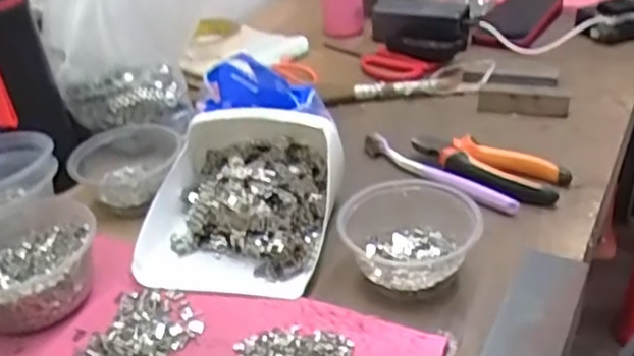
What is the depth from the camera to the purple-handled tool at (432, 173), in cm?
63.9
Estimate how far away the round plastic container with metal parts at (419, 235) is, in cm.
52.9
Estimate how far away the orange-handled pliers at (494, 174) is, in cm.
62.8
